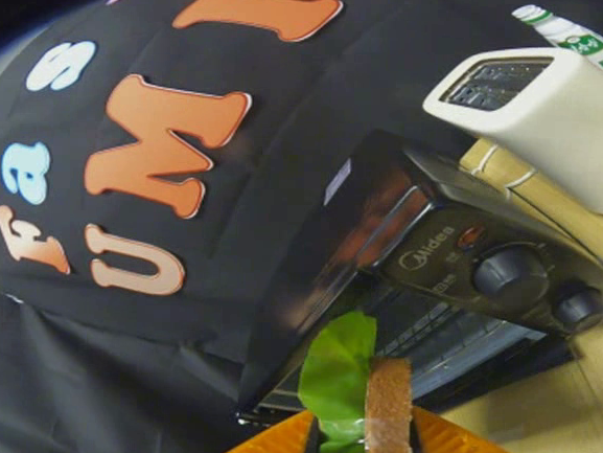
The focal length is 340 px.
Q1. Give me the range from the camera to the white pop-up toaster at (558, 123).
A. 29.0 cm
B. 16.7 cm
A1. B

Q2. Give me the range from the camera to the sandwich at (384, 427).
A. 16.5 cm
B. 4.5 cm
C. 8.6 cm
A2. C

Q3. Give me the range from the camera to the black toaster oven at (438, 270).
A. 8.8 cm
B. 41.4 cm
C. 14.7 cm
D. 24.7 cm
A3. C

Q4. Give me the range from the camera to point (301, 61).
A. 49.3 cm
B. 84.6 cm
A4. A

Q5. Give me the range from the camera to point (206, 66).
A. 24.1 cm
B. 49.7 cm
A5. B

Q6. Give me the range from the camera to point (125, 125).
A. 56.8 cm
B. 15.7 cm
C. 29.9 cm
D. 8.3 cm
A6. A

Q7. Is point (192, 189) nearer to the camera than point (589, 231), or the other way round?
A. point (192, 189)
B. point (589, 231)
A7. B

